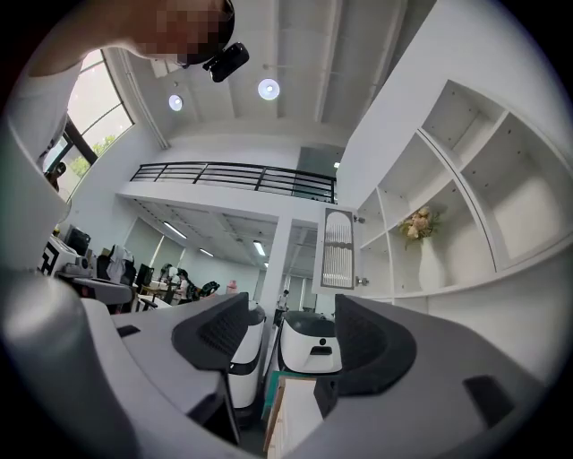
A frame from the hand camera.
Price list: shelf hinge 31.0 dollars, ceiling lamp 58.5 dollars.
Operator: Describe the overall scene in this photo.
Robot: A wide, round-edged view looks past dark gripper fingers into a bright, high-ceilinged room with an upper level behind a black railing. White shelves holding a vase of flowers are on the right, while cluttered desks and equipment fill the left and back. Part of a person leans in at the top left, and white machines stand in the middle.
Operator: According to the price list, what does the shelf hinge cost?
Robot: 31.0 dollars
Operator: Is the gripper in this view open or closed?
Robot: Open
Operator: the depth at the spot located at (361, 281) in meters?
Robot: 0.75
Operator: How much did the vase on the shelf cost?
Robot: The photo can't show what the vase cost, so I can't tell.
